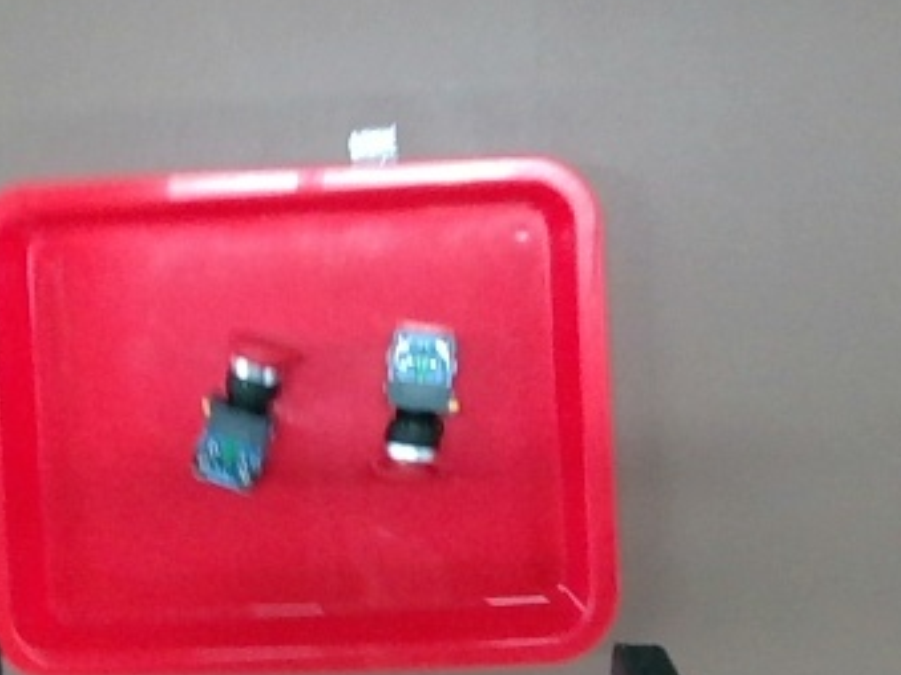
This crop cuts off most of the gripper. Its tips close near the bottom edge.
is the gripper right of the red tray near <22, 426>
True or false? true
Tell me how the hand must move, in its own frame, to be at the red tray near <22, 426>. 0.181 m to the left, 0.053 m down and 0.390 m forward
